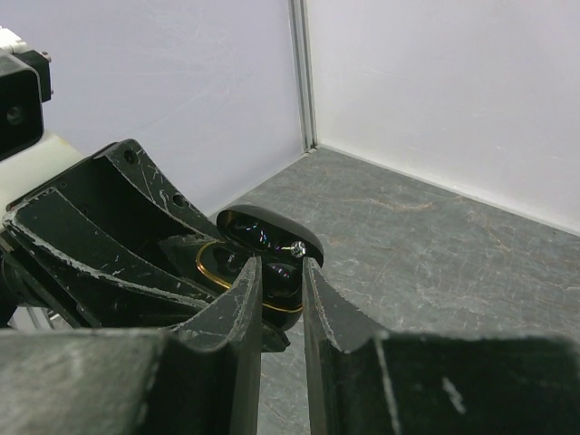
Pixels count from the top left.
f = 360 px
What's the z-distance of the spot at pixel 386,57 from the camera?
around 0.710 m
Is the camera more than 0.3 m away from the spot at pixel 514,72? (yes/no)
yes
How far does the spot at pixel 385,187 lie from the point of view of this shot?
around 0.761 m
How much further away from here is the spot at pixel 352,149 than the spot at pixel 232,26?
around 0.197 m
